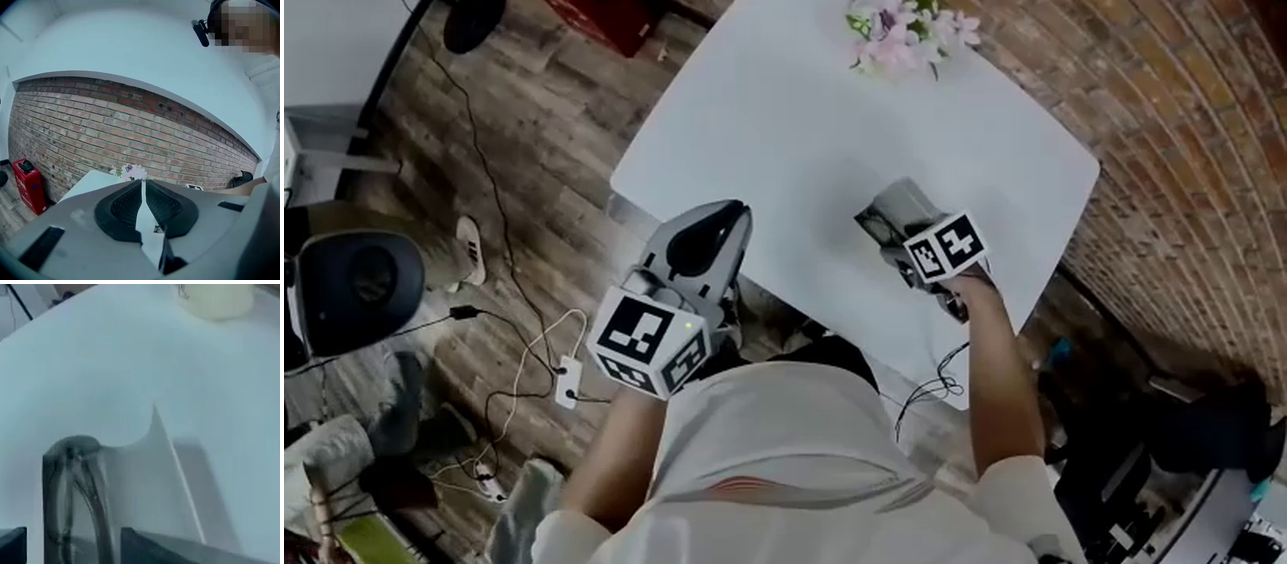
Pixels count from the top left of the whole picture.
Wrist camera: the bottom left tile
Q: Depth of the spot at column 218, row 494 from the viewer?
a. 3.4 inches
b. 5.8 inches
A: b. 5.8 inches
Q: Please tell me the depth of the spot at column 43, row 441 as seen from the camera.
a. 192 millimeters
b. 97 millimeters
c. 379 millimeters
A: a. 192 millimeters
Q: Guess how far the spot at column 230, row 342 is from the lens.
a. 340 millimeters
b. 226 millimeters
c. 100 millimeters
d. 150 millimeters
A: b. 226 millimeters
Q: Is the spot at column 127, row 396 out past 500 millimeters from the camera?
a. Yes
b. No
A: b. No
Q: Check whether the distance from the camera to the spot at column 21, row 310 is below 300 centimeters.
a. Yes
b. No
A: a. Yes
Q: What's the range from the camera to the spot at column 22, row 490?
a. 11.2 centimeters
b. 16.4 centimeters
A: b. 16.4 centimeters
